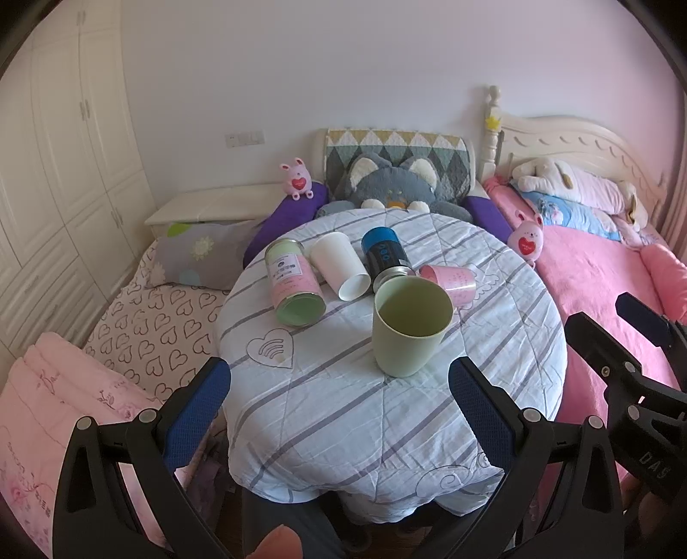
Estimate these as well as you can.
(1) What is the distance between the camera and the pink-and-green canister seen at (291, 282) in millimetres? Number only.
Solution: 327
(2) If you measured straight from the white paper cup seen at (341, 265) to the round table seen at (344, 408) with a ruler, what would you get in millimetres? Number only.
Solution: 189
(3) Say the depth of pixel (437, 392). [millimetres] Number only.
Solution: 267
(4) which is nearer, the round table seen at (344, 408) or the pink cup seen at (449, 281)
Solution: round table
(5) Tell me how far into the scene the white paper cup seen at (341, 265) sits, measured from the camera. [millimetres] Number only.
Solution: 365
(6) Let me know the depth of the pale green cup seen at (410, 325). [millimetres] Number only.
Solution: 291
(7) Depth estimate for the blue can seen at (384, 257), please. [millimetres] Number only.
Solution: 367
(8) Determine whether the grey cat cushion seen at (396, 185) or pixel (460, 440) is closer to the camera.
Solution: pixel (460, 440)
